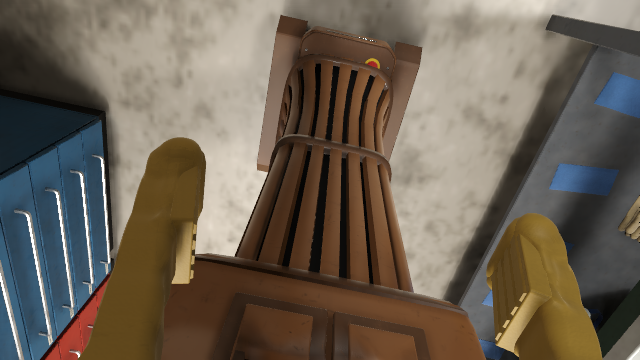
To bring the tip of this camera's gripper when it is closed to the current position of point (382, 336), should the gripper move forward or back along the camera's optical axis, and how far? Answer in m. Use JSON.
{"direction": "forward", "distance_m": 0.232}

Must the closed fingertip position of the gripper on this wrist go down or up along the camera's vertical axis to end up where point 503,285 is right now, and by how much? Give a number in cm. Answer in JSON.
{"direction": "down", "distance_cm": 2.1}

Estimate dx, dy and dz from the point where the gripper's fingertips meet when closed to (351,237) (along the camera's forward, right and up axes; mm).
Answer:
(405, 32, -69)

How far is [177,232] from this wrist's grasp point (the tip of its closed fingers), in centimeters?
6.1

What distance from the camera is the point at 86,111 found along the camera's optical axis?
1462 mm

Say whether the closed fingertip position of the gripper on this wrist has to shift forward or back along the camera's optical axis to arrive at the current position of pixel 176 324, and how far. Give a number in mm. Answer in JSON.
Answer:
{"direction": "forward", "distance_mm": 206}

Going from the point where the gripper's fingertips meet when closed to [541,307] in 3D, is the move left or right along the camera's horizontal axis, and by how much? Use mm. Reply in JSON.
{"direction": "right", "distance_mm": 44}

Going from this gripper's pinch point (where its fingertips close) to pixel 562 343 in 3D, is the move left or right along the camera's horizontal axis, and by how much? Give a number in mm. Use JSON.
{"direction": "right", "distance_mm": 43}

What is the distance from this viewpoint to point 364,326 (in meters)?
0.376

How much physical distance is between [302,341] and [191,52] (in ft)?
4.164

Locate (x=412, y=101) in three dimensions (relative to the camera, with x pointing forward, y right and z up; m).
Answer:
(1.410, 0.335, 0.284)

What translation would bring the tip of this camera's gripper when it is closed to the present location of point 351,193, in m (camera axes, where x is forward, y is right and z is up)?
(0.518, 0.041, -0.012)

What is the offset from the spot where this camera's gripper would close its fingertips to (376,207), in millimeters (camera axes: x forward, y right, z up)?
(498, 80, -34)

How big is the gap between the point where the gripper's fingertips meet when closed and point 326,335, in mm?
266

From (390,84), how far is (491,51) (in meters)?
0.422

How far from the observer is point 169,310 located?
1.161ft

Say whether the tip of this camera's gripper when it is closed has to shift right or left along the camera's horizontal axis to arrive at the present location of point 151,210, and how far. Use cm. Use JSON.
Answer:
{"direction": "left", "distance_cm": 5.4}

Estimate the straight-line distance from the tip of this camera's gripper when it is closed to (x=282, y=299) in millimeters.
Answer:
284

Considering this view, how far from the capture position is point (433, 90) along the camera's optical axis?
1387 mm

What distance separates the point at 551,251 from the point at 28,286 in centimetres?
146.1
